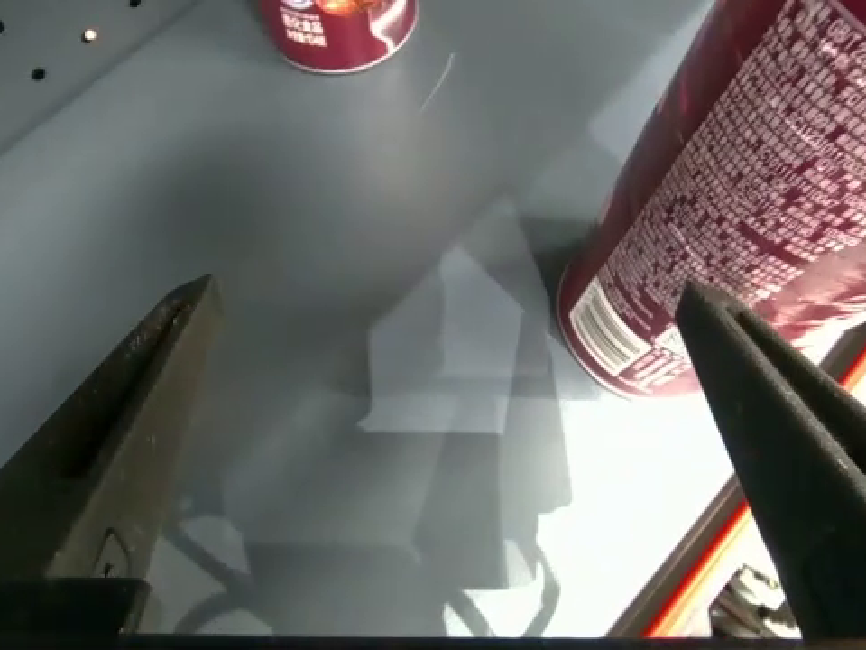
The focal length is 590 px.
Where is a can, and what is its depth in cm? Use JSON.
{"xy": [336, 37], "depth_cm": 22.7}
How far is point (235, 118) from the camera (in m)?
0.236
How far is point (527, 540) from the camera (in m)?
0.182
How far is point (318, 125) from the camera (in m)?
0.233
